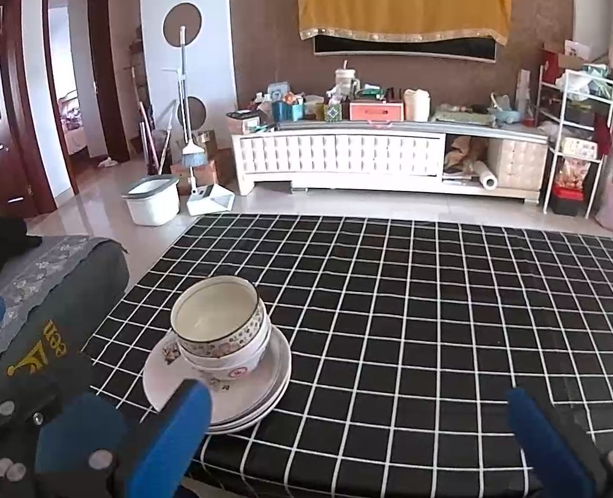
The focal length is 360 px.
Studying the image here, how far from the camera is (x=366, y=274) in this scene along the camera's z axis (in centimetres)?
60.8

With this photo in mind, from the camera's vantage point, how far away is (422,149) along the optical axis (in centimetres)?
174.6

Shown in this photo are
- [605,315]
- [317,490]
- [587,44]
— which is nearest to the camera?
[317,490]

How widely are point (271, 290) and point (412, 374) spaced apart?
27.6 centimetres

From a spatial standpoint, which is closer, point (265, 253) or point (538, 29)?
point (265, 253)

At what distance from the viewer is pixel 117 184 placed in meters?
2.792

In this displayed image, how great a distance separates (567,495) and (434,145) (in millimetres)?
1874

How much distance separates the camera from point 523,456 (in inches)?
11.20

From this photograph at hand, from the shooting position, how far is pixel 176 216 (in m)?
1.985

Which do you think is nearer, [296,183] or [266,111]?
[266,111]

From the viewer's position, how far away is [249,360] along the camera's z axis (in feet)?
1.216

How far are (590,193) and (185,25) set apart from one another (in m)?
2.722

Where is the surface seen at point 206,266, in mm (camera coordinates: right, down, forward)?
(-195, 32, 676)

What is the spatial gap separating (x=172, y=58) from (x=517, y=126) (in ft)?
7.322

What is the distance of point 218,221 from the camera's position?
841mm

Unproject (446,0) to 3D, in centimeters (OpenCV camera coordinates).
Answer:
(69.6, -140.3, 150.2)

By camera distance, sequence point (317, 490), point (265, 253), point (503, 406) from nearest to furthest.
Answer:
point (317, 490) → point (503, 406) → point (265, 253)

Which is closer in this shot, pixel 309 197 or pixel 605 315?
pixel 605 315

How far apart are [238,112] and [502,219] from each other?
1538 mm

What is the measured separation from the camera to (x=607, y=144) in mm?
1321

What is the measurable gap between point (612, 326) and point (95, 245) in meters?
1.173

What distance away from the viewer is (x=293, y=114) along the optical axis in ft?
6.019

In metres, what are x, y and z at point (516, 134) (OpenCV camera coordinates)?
(1.077, -0.633, 1.571)
